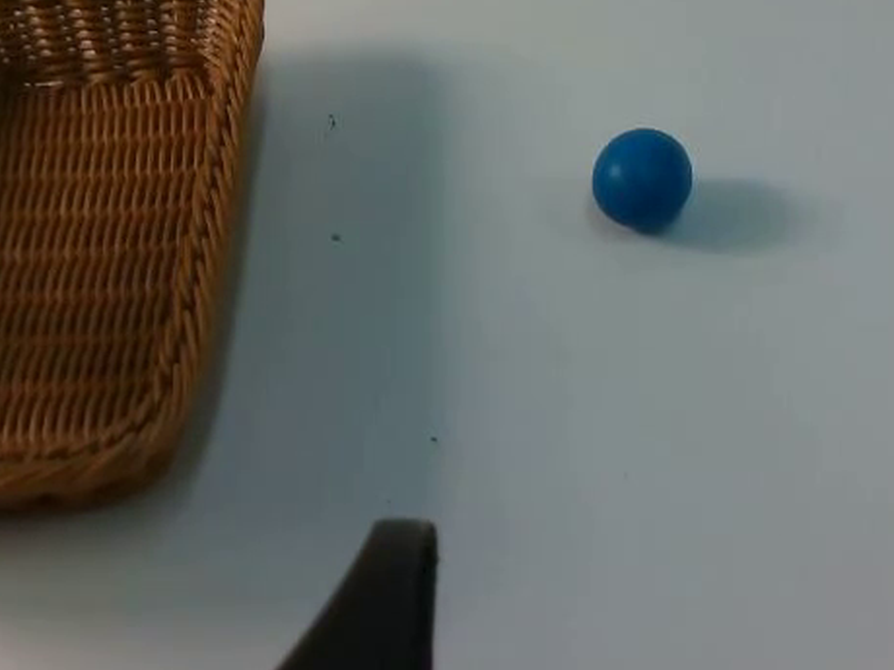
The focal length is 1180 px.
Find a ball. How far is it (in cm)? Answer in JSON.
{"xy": [640, 177], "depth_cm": 48.5}
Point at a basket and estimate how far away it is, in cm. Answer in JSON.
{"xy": [234, 43], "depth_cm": 50.8}
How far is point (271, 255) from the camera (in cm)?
51.4
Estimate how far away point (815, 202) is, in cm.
50.6
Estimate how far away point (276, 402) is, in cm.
46.4
